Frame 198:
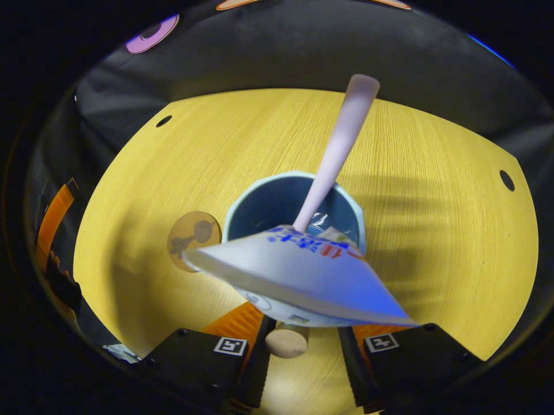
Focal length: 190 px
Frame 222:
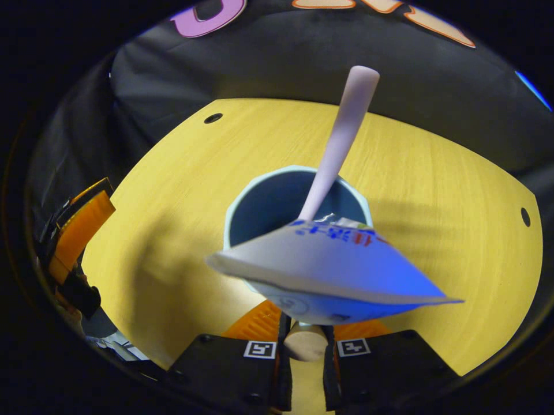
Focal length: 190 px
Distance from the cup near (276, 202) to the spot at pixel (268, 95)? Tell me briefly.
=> Roughly 42.8 centimeters.
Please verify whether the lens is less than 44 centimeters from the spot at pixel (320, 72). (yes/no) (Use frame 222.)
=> yes
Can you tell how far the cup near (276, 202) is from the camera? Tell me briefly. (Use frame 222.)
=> It's roughly 13.4 centimeters from the lens.
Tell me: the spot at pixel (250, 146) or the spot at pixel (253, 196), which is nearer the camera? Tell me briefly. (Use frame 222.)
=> The spot at pixel (253, 196), by the look of it.
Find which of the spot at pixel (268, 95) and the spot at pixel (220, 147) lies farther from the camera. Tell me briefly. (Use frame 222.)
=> The spot at pixel (268, 95) is the farther one.
